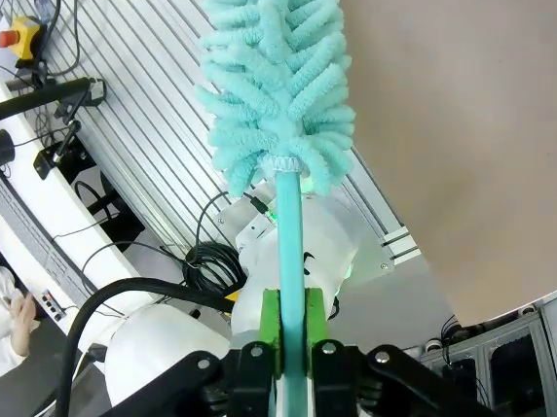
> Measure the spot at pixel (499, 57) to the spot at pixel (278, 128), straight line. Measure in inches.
11.1 inches
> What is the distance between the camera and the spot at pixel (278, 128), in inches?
4.7 inches
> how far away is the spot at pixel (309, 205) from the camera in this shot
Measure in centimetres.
52.0 centimetres
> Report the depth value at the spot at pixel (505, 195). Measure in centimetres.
32.2 centimetres
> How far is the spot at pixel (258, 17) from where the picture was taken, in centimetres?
11.7 centimetres
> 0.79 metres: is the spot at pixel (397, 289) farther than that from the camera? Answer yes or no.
yes
